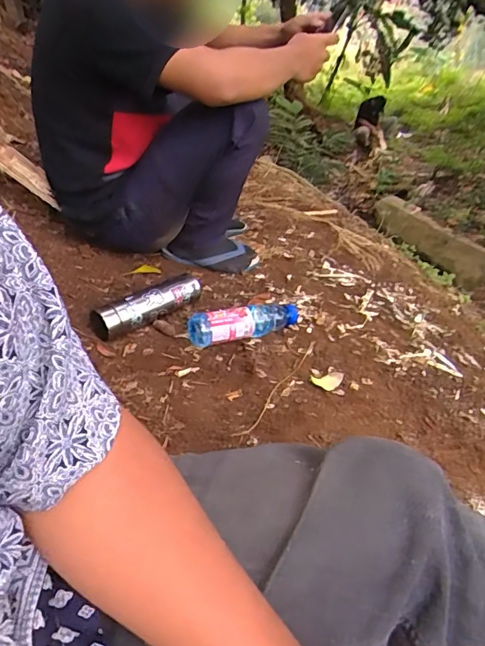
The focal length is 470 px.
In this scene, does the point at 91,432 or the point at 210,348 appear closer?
the point at 91,432

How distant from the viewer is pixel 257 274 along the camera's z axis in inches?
47.13

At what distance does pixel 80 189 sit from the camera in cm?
102.9

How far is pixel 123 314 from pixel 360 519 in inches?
23.83

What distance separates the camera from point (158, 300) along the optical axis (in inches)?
36.09

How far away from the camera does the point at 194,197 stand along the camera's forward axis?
1002mm

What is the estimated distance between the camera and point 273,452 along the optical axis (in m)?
0.431

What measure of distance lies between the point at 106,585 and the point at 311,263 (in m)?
1.132

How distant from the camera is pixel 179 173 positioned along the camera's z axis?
98.6cm

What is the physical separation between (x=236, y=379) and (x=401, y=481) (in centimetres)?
44.2

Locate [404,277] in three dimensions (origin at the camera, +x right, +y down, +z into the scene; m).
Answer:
(0.593, -0.167, 1.722)

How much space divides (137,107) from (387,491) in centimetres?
83.9

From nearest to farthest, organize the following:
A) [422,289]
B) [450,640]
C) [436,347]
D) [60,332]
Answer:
[60,332]
[450,640]
[436,347]
[422,289]

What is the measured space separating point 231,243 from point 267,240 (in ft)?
0.669

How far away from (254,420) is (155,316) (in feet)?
0.993

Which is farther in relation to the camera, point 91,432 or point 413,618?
point 413,618

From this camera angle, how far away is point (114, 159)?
980 mm

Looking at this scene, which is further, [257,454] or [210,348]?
[210,348]

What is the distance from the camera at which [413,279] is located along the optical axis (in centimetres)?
174.4

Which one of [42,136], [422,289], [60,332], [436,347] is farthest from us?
[422,289]

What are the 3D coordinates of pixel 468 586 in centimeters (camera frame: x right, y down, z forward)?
(19.1, 22.2, 39.7)

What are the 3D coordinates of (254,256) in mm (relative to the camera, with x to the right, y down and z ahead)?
(31, -172, 1219)

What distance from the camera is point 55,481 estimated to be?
0.247 metres
